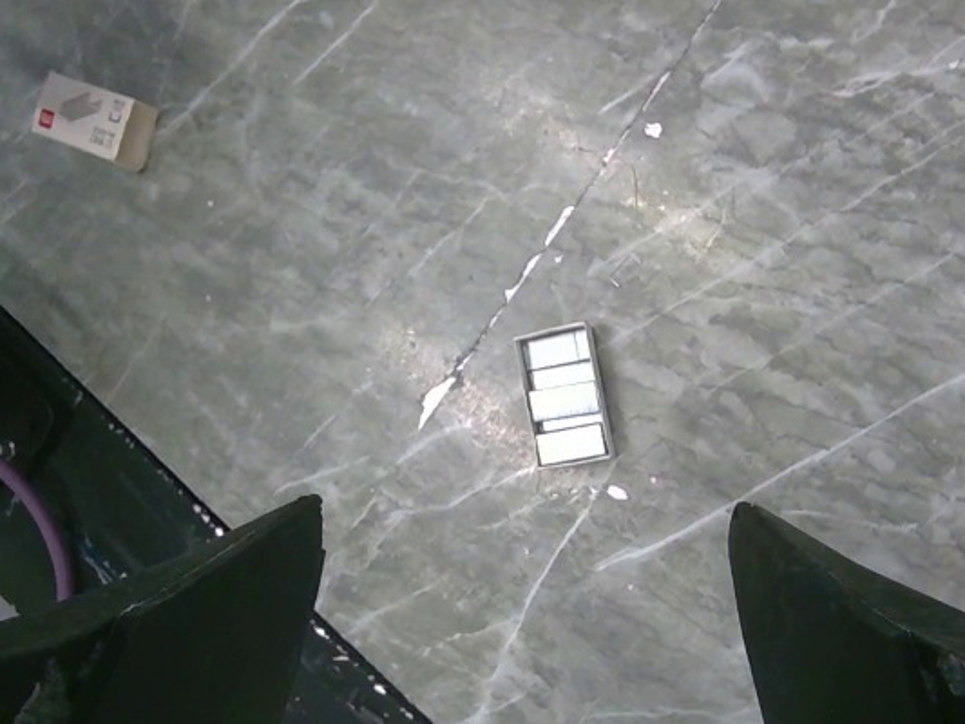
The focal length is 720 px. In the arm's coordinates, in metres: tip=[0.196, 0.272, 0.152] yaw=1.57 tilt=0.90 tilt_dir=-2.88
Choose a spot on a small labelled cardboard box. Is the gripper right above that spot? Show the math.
Small labelled cardboard box: pixel (98, 122)
Spot straight below the gripper: (647, 470)
Error right in the image ≈ -0.259 m
Error up in the image ≈ 0.160 m
Image right, in the arm's axes = (cos(yaw), sin(yaw)) = (cos(1.57), sin(1.57)) = (0.001, 1.000)
Image up, in the arm's axes = (-sin(yaw), cos(yaw)) = (-1.000, 0.001)
Move = error right × image right + error up × image up = -0.259 × (0.001, 1.000) + 0.160 × (-1.000, 0.001) = (-0.160, -0.259) m
Target = tip + move = (0.196, 0.272) + (-0.160, -0.259) = (0.036, 0.013) m
Length of the move = √((-0.160)² + (-0.259)²) = 0.304 m
Lined up (within 0.02 m)? 0.304 ≥ 0.02, so no
